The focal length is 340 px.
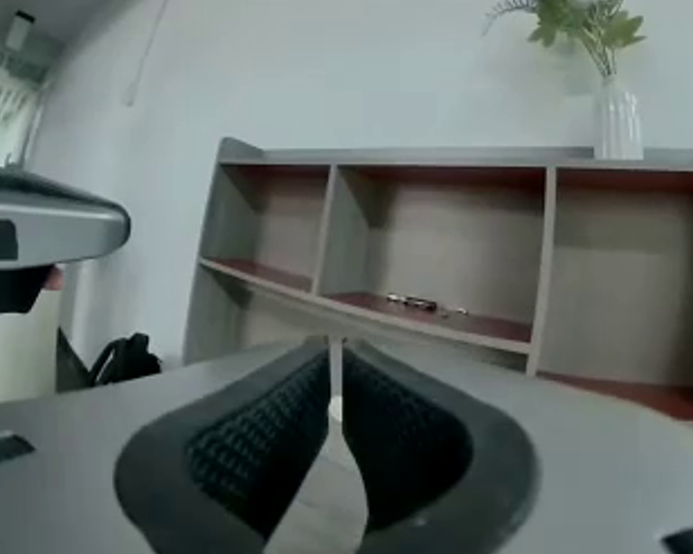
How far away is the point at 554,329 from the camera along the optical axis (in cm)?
48.9

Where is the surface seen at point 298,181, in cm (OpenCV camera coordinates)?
(-10.5, -20.2, 70.7)

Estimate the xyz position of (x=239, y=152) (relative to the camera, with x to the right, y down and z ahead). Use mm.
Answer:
(-244, -272, 707)

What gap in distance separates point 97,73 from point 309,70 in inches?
64.06

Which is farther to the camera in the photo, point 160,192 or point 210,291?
point 160,192

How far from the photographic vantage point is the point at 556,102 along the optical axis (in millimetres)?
446

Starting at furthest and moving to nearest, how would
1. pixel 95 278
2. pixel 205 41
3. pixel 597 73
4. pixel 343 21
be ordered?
pixel 95 278, pixel 205 41, pixel 343 21, pixel 597 73

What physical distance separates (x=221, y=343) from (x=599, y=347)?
724mm

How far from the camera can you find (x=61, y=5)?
1805mm

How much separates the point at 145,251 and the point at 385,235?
0.879 metres

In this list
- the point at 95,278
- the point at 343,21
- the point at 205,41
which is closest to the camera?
the point at 343,21

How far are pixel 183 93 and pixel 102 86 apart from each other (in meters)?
0.913

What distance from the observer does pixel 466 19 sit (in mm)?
489

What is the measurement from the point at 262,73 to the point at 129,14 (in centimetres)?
131.6

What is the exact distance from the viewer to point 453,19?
50.1 centimetres

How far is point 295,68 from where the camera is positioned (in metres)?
0.694

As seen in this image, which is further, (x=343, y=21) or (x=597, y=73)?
(x=343, y=21)

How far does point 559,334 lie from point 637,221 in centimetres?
20.1

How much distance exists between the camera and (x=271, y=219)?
754 mm

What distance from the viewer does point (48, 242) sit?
0.125m

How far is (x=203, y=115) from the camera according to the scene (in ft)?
2.882

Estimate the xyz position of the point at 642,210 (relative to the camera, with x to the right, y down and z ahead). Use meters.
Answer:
(0.432, -0.066, 0.408)

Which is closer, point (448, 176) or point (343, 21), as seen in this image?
point (448, 176)
